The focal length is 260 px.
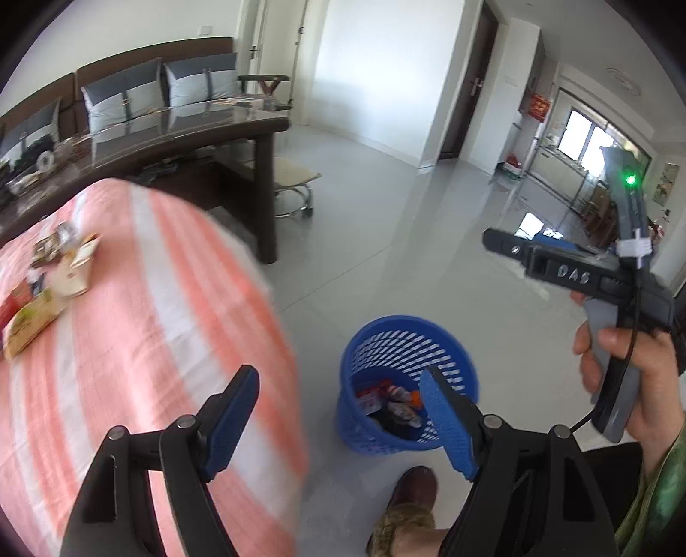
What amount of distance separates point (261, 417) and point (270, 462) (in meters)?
0.027

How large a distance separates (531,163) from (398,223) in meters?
4.275

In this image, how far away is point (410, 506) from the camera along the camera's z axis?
1.213 feet

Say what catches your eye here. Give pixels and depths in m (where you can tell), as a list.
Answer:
- orange-striped tablecloth (150, 321): 0.153 m
- dark wooden table (193, 137): 0.420 m
- blue mesh basket (407, 338)
- padded rolling stool (296, 171): 0.948 m

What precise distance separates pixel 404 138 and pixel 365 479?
2289mm

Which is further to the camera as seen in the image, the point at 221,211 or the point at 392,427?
the point at 221,211

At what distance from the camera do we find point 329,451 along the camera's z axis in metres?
0.519

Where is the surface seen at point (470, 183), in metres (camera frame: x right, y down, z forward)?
(1.211, -1.034, 2.048)

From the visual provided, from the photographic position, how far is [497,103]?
6.498 feet

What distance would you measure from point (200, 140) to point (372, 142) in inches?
81.47

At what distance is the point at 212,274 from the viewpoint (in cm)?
19.0

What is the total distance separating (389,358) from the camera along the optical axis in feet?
1.873

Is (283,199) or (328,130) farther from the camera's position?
(328,130)

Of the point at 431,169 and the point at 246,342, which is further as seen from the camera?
the point at 431,169

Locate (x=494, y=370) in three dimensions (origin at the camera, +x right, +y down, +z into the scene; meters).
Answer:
(0.515, 0.249, 0.736)

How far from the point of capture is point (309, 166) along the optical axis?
61.00 inches

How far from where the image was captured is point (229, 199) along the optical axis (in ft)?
2.770

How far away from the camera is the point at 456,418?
7.3 centimetres
